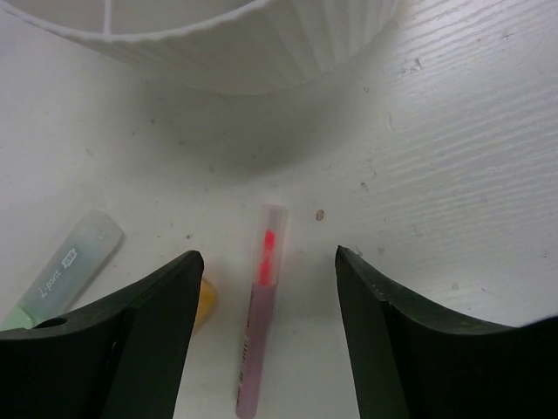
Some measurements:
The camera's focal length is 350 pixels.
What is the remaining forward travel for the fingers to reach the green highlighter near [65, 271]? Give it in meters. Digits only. 0.014
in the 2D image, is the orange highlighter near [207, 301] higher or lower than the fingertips Lower
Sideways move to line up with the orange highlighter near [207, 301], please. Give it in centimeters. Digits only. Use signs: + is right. -3.1
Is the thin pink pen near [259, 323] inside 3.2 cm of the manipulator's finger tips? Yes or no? No
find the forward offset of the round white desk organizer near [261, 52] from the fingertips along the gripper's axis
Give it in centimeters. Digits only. 0.5
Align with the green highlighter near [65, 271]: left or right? left
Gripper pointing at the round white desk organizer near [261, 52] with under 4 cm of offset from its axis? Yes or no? No
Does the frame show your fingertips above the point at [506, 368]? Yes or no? Yes
